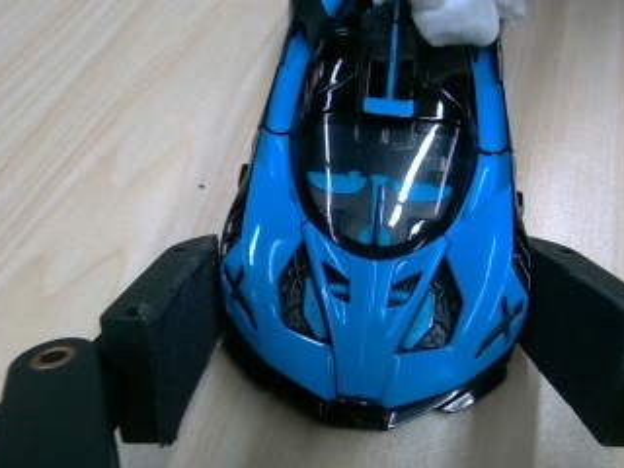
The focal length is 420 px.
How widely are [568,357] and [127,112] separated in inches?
5.74

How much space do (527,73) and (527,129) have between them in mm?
26

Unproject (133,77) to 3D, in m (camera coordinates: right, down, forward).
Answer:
(-0.065, -0.057, 0.154)

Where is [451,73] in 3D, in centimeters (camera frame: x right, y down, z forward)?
(3.1, -3.6, 9.3)

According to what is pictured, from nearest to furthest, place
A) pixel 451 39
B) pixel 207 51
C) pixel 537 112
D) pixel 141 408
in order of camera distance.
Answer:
pixel 141 408
pixel 451 39
pixel 537 112
pixel 207 51

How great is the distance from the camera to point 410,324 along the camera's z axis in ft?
0.246

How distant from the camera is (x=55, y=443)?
4.5cm

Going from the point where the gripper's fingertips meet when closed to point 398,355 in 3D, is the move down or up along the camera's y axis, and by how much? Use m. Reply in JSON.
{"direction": "down", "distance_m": 0.017}

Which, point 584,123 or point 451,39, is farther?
point 584,123

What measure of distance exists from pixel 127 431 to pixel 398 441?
2.26 inches

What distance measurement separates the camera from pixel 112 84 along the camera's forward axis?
6.04 inches

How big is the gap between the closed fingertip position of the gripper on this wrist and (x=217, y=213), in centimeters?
4.6

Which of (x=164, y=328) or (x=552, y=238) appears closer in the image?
(x=164, y=328)

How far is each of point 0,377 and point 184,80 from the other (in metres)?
0.106

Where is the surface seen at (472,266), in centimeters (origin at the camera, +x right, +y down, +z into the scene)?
(3.0, 0.6, 7.8)

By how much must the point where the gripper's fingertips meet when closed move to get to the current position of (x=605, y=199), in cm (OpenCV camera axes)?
(7.0, -1.6, 0.6)

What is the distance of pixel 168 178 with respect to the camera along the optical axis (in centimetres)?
13.2

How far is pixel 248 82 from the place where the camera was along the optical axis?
14.9 cm

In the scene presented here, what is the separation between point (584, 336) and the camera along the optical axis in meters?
0.069

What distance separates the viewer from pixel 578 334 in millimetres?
70

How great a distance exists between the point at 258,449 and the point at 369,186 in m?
0.064

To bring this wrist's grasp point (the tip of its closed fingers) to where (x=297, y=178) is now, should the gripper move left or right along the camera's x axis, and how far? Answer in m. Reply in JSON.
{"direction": "left", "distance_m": 0.017}

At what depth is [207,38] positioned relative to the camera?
16.2cm

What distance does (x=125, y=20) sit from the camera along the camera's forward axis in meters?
0.170

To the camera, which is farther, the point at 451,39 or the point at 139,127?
the point at 139,127

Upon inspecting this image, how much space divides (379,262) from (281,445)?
50 millimetres

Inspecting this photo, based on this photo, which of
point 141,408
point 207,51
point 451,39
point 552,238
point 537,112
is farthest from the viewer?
point 207,51
